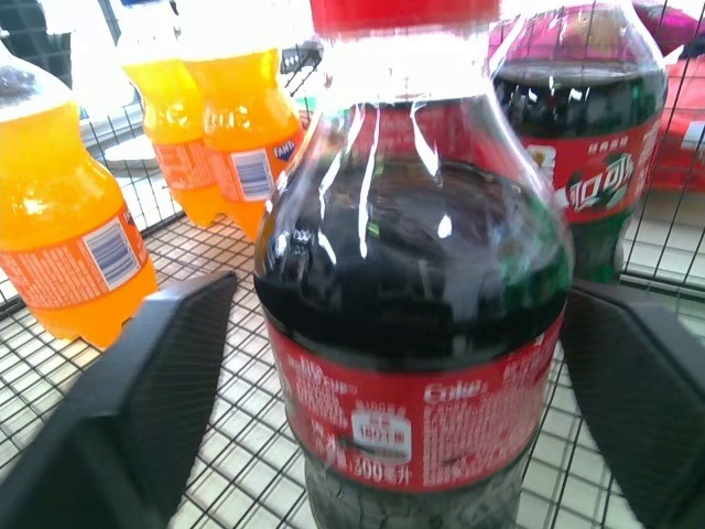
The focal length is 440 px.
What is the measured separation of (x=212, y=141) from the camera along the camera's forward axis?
26.0 cm

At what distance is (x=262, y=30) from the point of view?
0.785 ft

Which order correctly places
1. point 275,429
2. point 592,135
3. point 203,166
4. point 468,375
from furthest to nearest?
point 203,166, point 275,429, point 592,135, point 468,375

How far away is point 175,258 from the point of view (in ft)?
0.984

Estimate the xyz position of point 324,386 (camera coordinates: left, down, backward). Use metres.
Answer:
(0.004, 0.021, -0.073)

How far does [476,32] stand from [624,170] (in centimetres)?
12.2

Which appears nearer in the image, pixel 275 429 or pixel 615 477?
pixel 615 477

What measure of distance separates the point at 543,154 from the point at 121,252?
195 mm

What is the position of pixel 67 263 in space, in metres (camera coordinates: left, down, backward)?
(0.131, 0.000, -0.199)

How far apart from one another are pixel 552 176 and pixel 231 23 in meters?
0.185

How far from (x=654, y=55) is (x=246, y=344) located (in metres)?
0.207

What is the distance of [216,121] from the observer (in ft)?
0.832

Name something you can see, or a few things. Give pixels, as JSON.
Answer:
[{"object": "bottle", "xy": [413, 310]}]

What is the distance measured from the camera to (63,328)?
8.61 inches

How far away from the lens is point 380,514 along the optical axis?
0.089 meters

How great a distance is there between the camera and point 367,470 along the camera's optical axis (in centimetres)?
8.0

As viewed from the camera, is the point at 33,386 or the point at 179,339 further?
the point at 33,386

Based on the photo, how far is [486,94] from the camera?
0.232 feet
